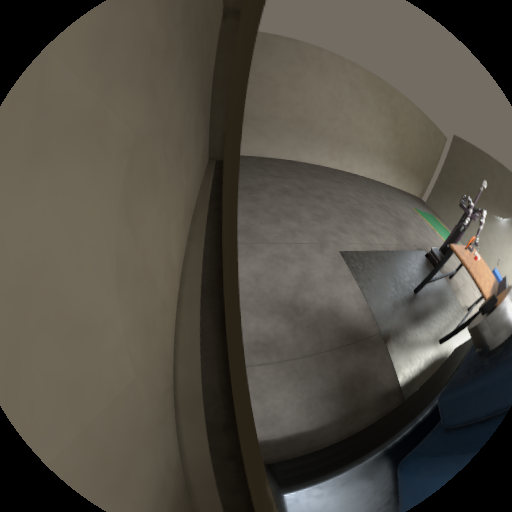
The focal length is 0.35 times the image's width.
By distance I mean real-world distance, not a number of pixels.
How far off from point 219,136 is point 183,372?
15.211ft

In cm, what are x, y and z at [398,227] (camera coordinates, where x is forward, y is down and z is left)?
(295.7, -61.3, -306.5)

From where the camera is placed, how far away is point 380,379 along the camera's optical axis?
98.9 cm

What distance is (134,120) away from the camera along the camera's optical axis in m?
0.469

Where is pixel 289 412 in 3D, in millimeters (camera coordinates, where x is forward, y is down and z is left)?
(852, 1040, -223)

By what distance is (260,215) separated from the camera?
2394 mm

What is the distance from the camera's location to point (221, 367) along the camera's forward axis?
1.046 metres

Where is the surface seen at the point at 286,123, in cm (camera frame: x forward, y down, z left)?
(410.5, -380.7, -87.6)

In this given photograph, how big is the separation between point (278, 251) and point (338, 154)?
16.972 feet

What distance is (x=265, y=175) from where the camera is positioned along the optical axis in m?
3.584

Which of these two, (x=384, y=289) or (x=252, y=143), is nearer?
(x=384, y=289)

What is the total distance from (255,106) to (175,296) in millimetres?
5006

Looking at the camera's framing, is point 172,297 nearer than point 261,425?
No

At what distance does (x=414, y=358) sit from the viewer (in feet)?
3.536

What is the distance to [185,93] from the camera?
105.1 centimetres

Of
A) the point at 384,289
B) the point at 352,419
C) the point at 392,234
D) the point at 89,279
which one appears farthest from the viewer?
the point at 392,234

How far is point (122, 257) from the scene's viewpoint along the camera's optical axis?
551mm

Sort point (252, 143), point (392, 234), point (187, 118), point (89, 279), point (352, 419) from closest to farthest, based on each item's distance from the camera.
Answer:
point (89, 279), point (352, 419), point (187, 118), point (392, 234), point (252, 143)

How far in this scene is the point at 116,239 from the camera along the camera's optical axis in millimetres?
506

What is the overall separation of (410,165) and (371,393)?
897.1 cm

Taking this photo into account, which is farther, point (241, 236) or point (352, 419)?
point (241, 236)

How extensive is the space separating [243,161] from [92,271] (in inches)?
181.36

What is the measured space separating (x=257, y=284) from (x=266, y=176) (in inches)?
108.96
